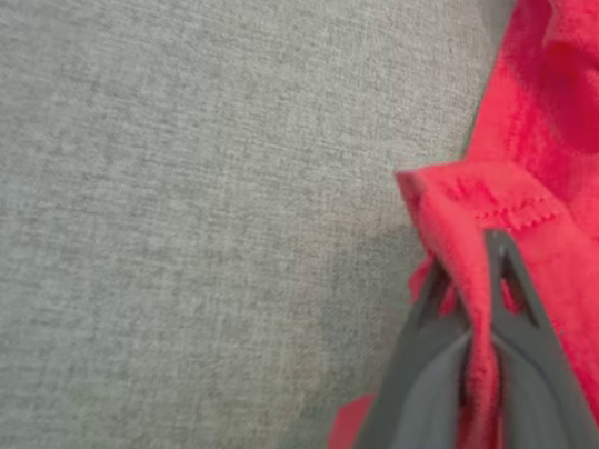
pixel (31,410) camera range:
0.114 metres
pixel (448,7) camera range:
0.173 metres
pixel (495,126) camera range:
0.156 metres
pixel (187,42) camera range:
0.148 metres
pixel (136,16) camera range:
0.149 metres
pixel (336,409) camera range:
0.121 metres
